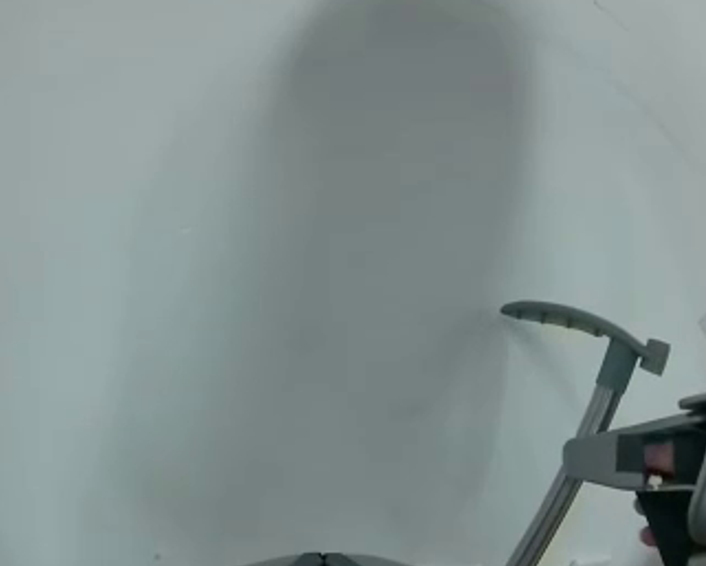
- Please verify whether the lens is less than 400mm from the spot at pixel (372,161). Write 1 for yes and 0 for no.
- 1
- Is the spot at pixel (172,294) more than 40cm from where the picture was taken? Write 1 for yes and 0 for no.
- 0
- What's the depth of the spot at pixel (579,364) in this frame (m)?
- 0.289m
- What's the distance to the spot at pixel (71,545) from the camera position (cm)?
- 18.3cm
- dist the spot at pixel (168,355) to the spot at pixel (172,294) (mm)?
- 46mm
